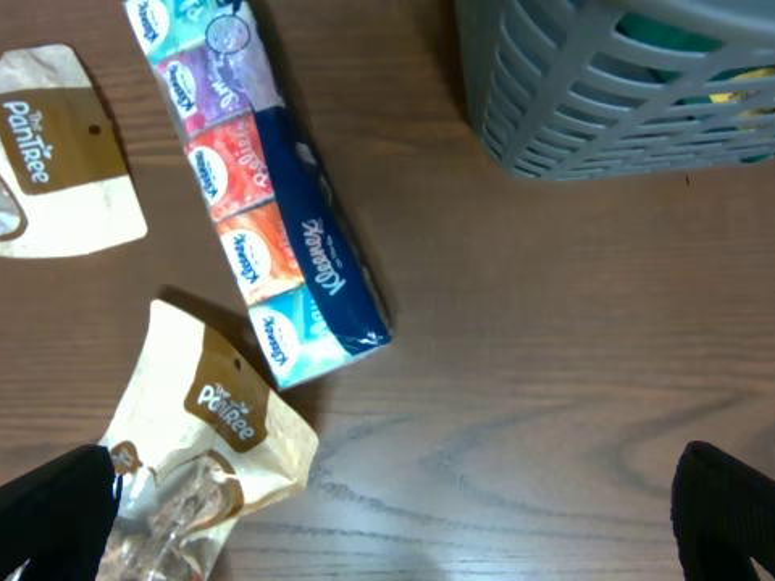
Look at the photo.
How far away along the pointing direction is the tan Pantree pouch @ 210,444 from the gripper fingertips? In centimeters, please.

Roughly 18.3 centimeters.

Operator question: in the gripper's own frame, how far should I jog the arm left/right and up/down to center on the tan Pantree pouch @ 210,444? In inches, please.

The alignment correction needed for the tan Pantree pouch @ 210,444 in the tool frame is 3.8 inches to the left and 6.3 inches down.

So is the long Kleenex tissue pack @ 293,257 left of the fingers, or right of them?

Left, no doubt.

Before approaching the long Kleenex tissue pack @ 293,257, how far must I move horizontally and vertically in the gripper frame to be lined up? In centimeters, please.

It's 4.1 centimeters to the left and 4.4 centimeters down.

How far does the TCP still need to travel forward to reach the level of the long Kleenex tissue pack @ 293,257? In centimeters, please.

Looks like 21.1 centimeters.

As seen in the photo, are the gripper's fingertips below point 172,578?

No.

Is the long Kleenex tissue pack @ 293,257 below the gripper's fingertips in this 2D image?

No.

